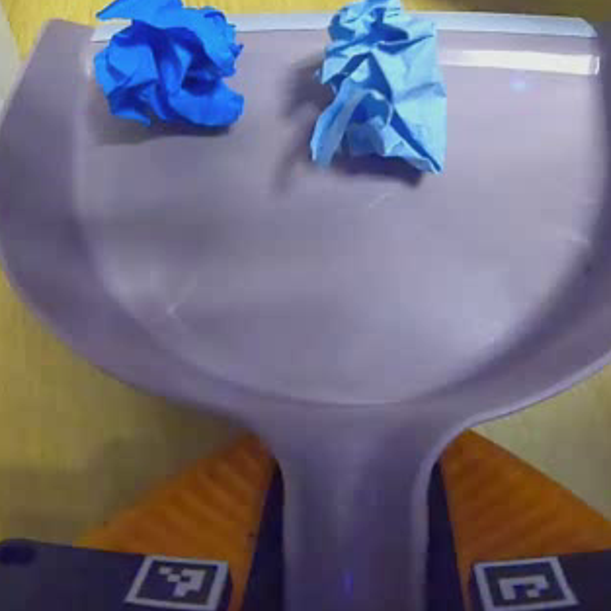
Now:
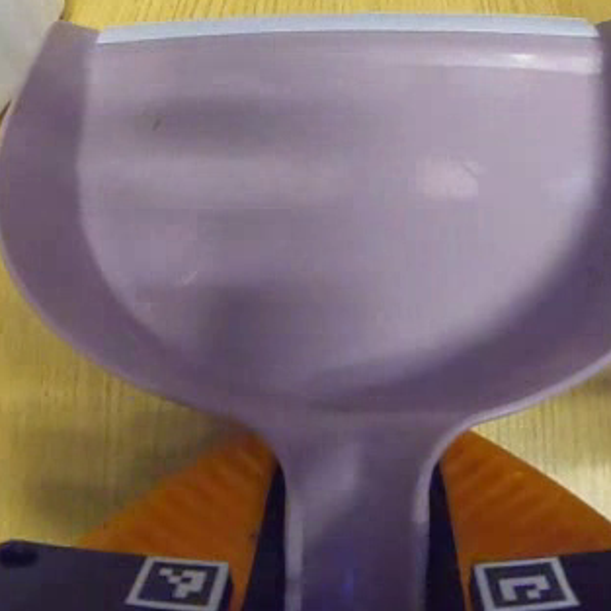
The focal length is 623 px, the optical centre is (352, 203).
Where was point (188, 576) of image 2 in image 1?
on the gripper
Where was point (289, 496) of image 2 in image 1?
on the gripper
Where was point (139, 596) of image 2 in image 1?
on the gripper
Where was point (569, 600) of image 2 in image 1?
on the gripper
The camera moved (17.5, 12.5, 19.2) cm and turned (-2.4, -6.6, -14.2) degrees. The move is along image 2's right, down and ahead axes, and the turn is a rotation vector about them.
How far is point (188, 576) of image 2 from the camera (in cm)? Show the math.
Same point in image 1: it moves with the camera, so can't triangulate
Depth by eye ≈ 7.0 cm
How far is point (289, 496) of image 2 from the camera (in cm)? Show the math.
Same point in image 1: it moves with the camera, so can't triangulate
Depth by eye ≈ 10.1 cm
